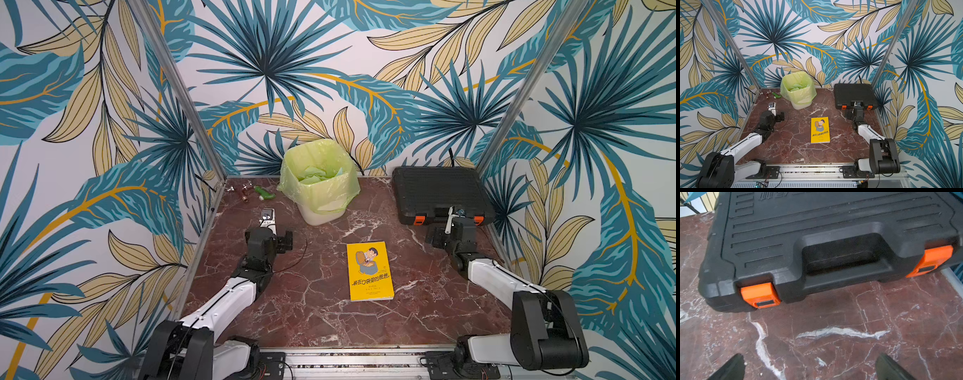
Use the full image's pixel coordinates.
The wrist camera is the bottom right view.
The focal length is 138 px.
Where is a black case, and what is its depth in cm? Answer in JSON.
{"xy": [829, 215], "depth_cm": 19.5}
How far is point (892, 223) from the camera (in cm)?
17.8
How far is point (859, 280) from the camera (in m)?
0.187
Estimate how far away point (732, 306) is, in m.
0.179
